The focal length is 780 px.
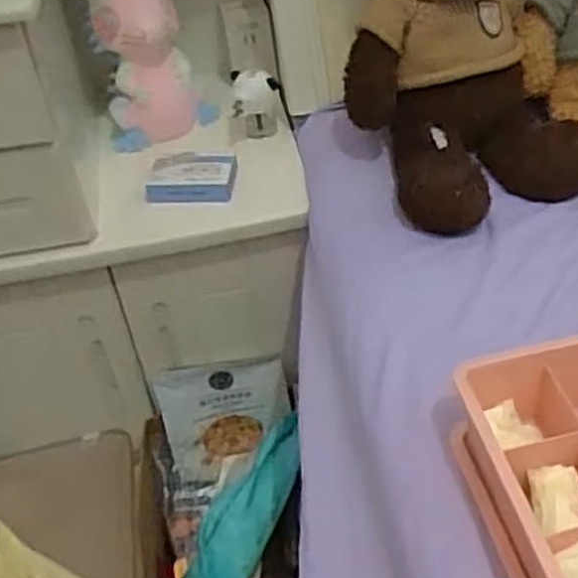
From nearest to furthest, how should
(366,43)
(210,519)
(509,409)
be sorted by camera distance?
(509,409) < (366,43) < (210,519)

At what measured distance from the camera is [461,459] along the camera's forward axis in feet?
1.959

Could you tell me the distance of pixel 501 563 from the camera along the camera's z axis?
52.4 cm

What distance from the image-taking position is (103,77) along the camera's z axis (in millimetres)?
1062

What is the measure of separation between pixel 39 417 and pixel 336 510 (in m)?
0.526

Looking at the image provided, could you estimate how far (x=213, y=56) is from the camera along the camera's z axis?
116.0cm

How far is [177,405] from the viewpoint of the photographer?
110.1cm

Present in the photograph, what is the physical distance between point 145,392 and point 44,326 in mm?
164

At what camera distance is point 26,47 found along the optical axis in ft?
2.469

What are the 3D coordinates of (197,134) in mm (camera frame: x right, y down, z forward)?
(-122, -212, 1092)

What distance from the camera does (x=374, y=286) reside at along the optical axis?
790 millimetres

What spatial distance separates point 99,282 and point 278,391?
29.9cm

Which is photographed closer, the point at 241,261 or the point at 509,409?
the point at 509,409

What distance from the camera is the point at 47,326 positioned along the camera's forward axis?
1.002 metres

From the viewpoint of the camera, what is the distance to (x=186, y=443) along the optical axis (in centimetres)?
112.4

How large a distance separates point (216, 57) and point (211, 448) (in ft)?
1.846

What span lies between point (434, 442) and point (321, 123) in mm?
533

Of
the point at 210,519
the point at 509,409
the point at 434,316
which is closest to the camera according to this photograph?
the point at 509,409

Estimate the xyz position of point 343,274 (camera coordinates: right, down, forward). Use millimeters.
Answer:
(58, -15, 819)

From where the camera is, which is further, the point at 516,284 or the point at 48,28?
the point at 48,28

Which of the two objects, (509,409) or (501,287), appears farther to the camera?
(501,287)

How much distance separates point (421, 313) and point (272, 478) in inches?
14.30

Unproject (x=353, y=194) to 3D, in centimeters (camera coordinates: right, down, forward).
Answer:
(7.4, -10.8, 88.4)
